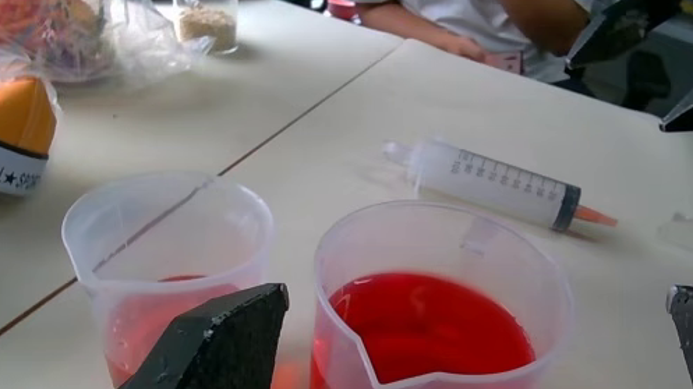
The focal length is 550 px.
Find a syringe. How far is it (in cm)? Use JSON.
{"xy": [498, 183], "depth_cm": 40.7}
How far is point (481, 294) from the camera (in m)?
0.236
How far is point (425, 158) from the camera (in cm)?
41.4
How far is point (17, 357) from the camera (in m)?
0.248
